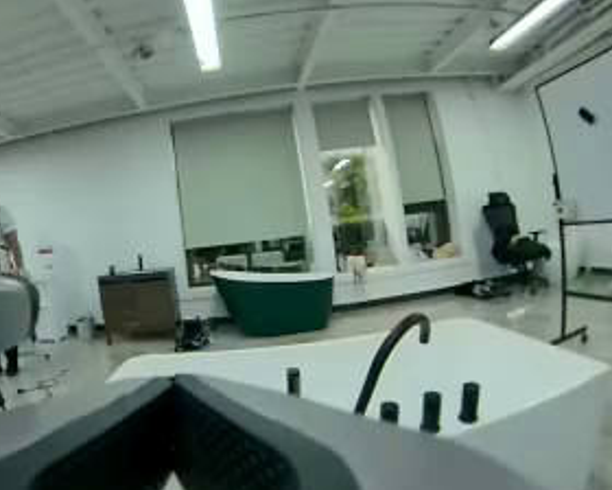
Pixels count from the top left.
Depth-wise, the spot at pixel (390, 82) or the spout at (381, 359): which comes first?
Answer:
The spout at (381, 359), I think.
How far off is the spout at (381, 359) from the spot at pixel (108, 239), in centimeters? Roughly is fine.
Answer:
Just about 376 cm.
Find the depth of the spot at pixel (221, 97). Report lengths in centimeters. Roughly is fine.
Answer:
Its depth is about 376 cm.
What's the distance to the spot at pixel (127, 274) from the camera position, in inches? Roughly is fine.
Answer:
The spot at pixel (127, 274) sits about 119 in away.
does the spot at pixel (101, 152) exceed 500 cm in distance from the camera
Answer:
No
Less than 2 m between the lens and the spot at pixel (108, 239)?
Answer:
No
